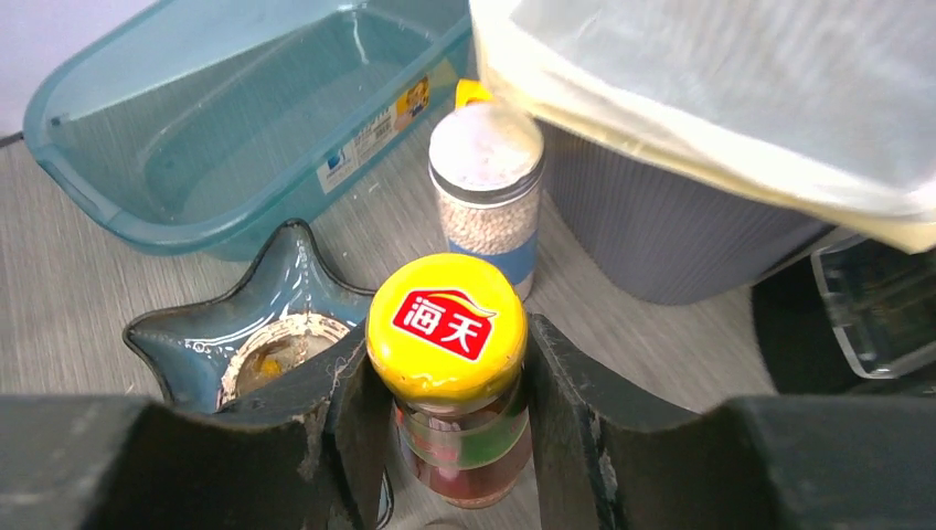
narrower than 5.5 centimeters, the small bottle at (446, 319)? (Y/N)
=> Y
Give the depth of the small bottle at (446, 319) relative to the camera.
=> 9.9 centimeters from the camera.
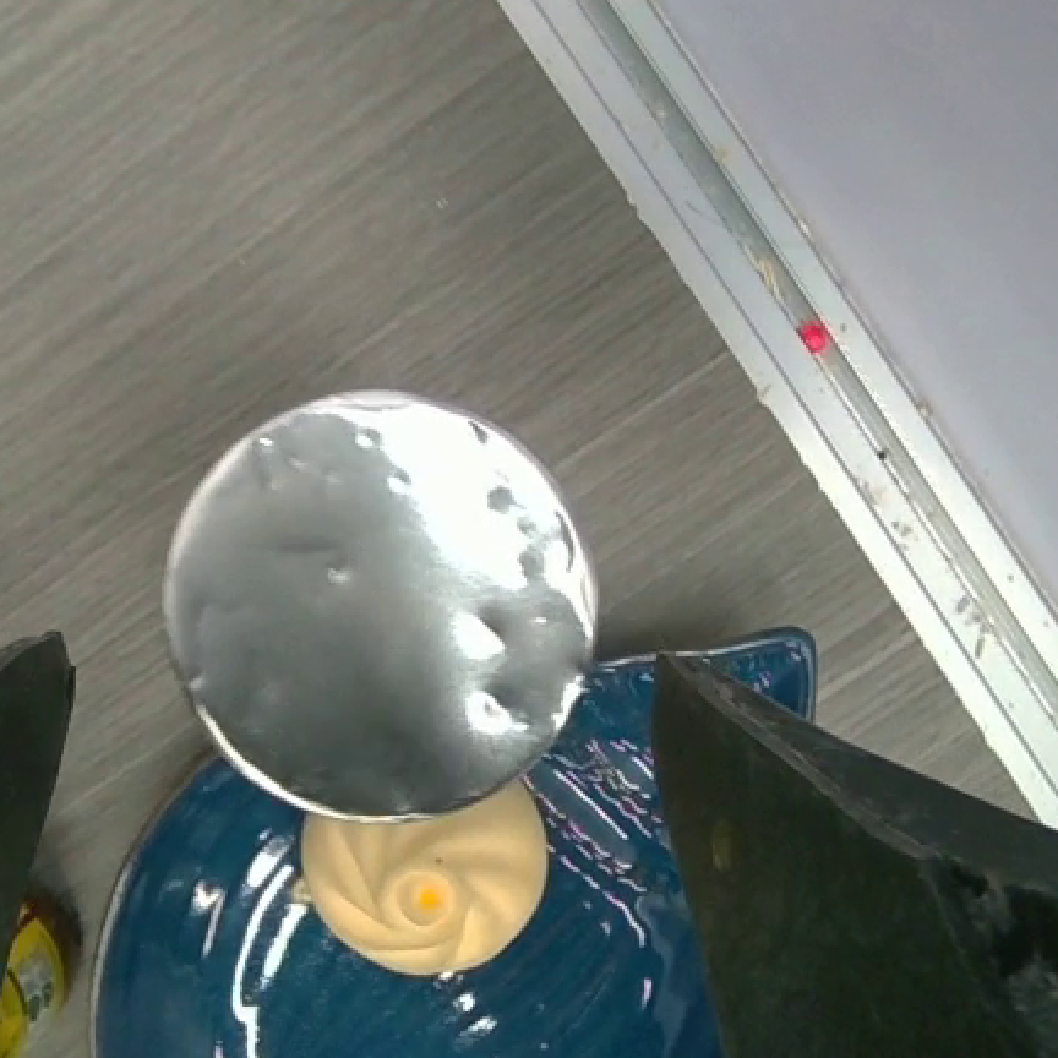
narrower than 2.6 centimeters, the silver foil lid? (Y/N)
=> N
Give the depth of the silver foil lid relative to the camera.
=> 13.4 centimeters from the camera.
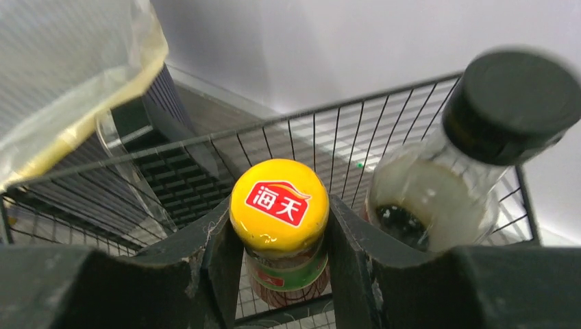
Give the depth of the small bottle at (279, 199) relative to the camera.
=> 10.1 centimeters from the camera.
